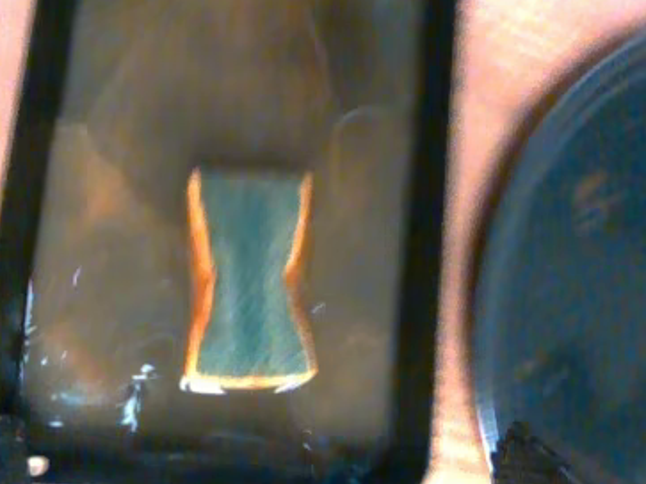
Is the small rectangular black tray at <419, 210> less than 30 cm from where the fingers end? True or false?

true

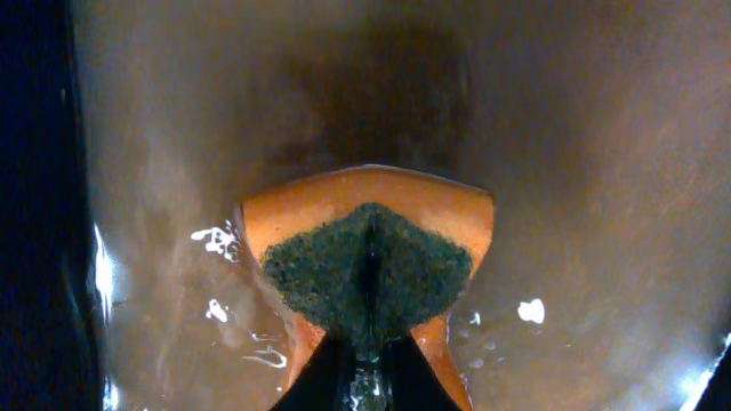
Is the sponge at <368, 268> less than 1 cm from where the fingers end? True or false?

false

